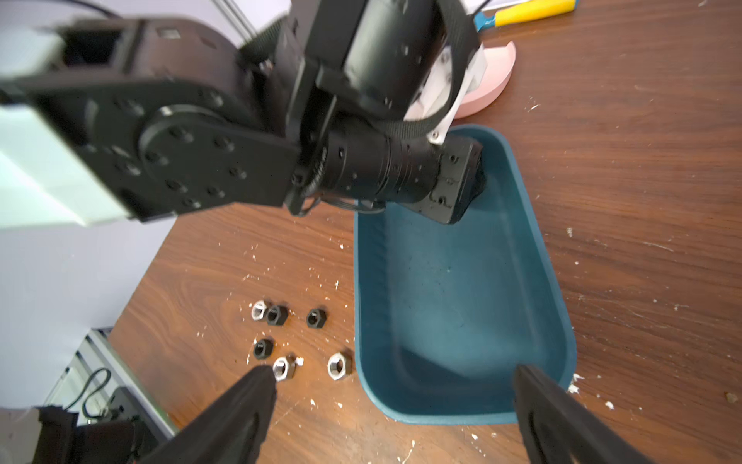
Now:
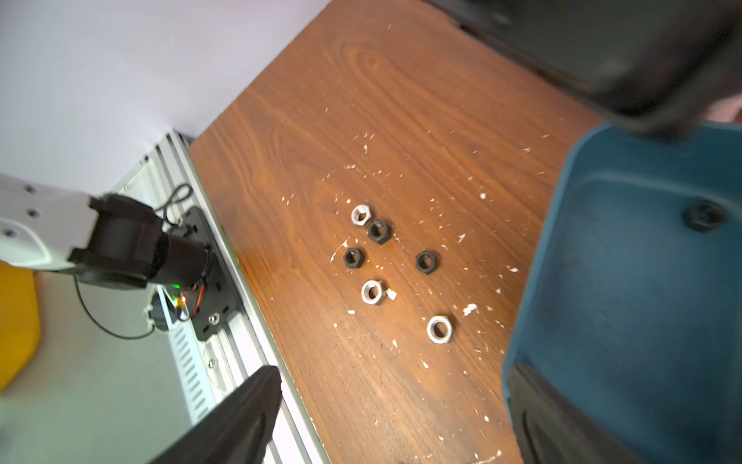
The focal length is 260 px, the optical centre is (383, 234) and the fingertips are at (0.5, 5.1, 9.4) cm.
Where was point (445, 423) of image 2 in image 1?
[368, 446]
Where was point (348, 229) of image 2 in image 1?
[255, 327]
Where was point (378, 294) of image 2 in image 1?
[285, 367]
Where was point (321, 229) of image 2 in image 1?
[234, 340]
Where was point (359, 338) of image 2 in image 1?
[284, 417]
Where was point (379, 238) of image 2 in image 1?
[275, 320]
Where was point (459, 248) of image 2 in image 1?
[337, 293]
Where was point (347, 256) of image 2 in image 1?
[256, 351]
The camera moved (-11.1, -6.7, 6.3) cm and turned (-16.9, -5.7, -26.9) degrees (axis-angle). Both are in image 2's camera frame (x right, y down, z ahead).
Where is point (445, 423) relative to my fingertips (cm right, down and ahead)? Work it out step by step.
Same point in image 1: (368, 446)
Lens distortion: small
Corrected for the turn = (368, 446) rotated by (16.9, 5.7, 26.9) degrees = (331, 323)
Parallax in x = 331 − 445 = -114 px
Pixels from centre = 331 − 383 = -52 px
Depth = (focal length × move right − pixels from centre × move ahead) / parallax = (260 × (-11.1) − (-52) × 6.3) / (-114) = (-2886 − (-327.6)) / (-114) = -2558.4 / (-114) = 22.4 cm
Right of the camera ≈ 5.3 cm
Down from the camera ≈ 15.2 cm
From the fingertips = (right, down, depth) − fingertips = (5.3, 15.2, 22.4) − (0.5, 5.1, 9.4) = (4.8, 10.1, 13.0) cm
If I closed now, would that point be between the fingertips? no
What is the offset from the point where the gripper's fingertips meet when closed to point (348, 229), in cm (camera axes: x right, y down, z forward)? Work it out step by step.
Same point in image 1: (255, 327)
Lens distortion: small
Corrected for the turn = (255, 327) rotated by (16.9, 5.7, 26.9) degrees = (279, 191)
Parallax in x = 279 − 348 = -69 px
Pixels from centre = 279 − 383 = -104 px
Depth = (focal length × move right − pixels from centre × move ahead) / parallax = (260 × (-11.1) − (-104) × 6.3) / (-69) = (-2886 − (-655.2)) / (-69) = -2230.8 / (-69) = 32.3 cm
Right of the camera = (x − centre x) × depth / focal length = (348 − 383) × 32.3 / 260 = -4.3 cm
Down from the camera = (y − centre y) × depth / focal length = (229 − 234) × 32.3 / 260 = -0.6 cm
From the fingertips = (right, down, depth) − fingertips = (-4.3, -0.6, 32.3) − (0.5, 5.1, 9.4) = (-4.8, -5.7, 22.9) cm
If I closed now, would that point be between the fingertips? no
